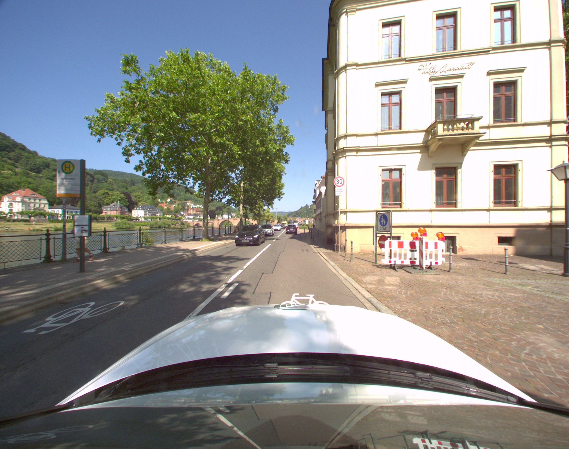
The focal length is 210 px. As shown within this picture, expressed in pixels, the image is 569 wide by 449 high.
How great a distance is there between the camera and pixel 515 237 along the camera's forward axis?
34.7ft

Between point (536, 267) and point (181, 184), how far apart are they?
2335cm

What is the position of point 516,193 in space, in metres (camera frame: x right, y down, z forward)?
(11.41, -1.46, 10.64)

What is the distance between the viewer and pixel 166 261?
27.9ft

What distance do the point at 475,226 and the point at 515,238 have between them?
190 cm

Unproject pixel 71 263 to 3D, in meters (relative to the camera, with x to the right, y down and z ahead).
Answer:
(-8.66, 1.57, 8.50)

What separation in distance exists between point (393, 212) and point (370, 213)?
120 cm

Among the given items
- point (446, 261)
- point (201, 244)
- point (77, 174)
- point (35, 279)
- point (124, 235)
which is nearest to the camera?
point (35, 279)

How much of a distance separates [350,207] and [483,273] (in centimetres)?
615

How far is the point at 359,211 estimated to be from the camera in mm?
11731

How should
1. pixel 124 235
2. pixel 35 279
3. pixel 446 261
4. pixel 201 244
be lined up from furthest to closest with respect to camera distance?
pixel 201 244, pixel 124 235, pixel 446 261, pixel 35 279

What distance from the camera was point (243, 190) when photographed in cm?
3117

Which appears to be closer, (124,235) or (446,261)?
(446,261)

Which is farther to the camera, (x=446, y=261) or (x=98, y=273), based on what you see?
(x=446, y=261)

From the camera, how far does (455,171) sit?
11096 millimetres

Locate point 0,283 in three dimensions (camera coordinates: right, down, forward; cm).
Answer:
(-693, 144, 513)

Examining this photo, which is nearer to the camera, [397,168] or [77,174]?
[77,174]

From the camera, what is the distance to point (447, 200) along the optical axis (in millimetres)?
11379

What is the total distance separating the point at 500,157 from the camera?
420 inches

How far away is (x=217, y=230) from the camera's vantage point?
27712mm

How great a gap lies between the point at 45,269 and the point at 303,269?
892 cm

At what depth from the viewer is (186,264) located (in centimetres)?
890

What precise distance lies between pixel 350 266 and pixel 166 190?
57.1ft
